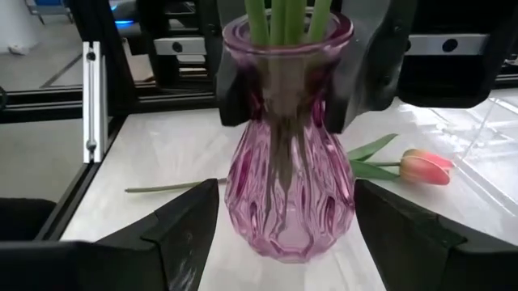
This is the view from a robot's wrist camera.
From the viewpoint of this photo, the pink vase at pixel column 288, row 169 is 3 inches away.
